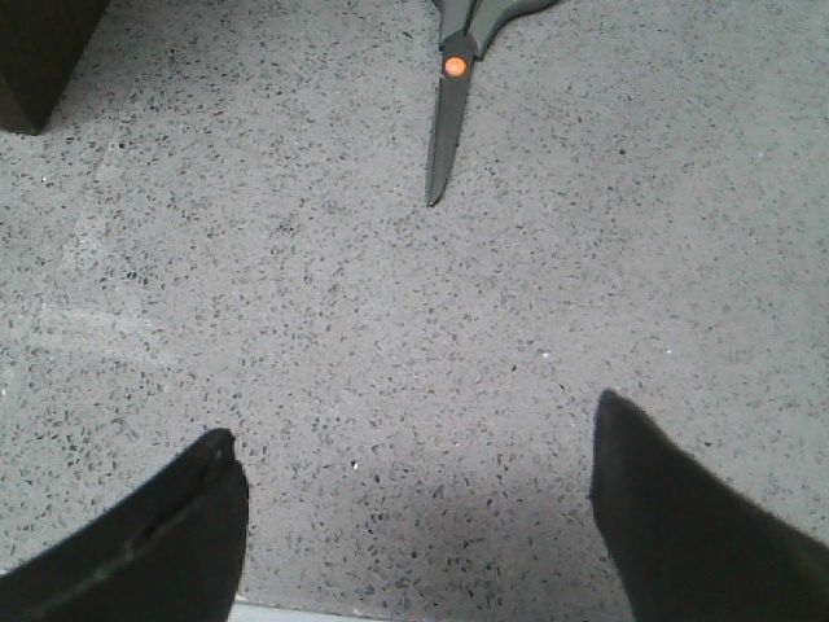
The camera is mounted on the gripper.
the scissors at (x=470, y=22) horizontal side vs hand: Right.
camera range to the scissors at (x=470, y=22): 336 mm.
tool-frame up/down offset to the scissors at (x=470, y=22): Up: 87 mm.
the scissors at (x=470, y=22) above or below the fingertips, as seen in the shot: Above.
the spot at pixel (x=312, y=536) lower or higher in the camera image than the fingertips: Lower.
